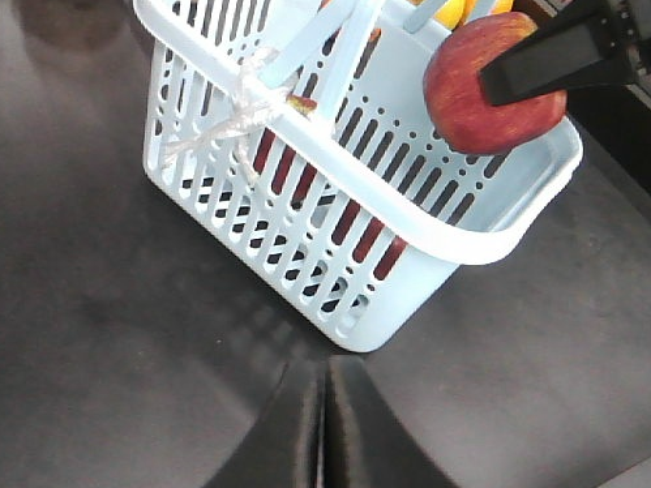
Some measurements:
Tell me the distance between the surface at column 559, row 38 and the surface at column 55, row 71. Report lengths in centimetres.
approx. 39.5 centimetres
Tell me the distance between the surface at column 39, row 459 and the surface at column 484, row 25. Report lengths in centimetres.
approx. 32.8 centimetres
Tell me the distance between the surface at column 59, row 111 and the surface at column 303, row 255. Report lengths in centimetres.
approx. 22.3 centimetres
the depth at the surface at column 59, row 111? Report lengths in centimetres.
approx. 49.9 centimetres
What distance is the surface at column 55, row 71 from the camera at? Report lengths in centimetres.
approx. 53.1 centimetres
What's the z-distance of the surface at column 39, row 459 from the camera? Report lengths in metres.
approx. 0.329 metres
